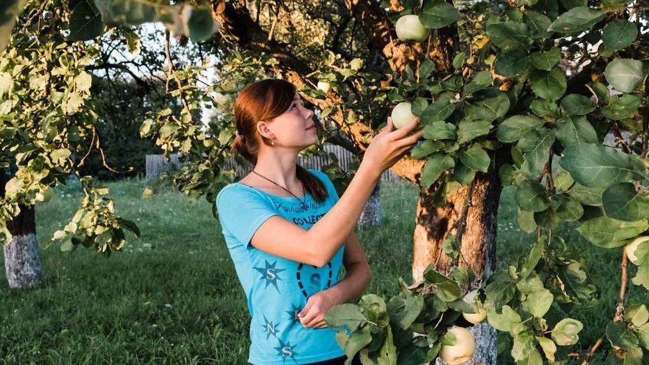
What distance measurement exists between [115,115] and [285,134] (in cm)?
448

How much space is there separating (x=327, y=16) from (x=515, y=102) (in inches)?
216

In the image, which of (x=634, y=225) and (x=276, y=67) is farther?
(x=276, y=67)

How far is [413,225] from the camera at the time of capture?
887cm

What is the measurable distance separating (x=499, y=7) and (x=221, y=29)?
2.09 m

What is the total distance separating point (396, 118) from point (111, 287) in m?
5.24

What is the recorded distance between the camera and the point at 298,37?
709 cm

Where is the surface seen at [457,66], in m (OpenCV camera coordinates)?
(0.29, -0.25, 1.31)

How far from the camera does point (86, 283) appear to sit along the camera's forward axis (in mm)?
6164

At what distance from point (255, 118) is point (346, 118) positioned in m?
0.89

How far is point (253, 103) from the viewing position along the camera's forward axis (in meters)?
1.92

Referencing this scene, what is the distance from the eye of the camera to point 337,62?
2928 millimetres

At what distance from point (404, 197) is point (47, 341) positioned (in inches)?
325

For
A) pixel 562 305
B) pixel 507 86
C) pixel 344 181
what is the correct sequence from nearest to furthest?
pixel 562 305
pixel 507 86
pixel 344 181

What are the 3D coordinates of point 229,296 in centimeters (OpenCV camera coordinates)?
(-89, 107, 559)

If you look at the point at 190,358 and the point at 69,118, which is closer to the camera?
the point at 69,118

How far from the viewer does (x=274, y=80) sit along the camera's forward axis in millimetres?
1919

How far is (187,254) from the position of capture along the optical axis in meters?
7.54

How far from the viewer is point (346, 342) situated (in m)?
1.14

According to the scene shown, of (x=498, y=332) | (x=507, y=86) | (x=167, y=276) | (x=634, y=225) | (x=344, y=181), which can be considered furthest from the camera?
(x=167, y=276)

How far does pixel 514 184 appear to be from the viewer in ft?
4.46

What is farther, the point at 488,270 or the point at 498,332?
the point at 498,332

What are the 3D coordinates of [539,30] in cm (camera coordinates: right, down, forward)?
(41, -29, 114)
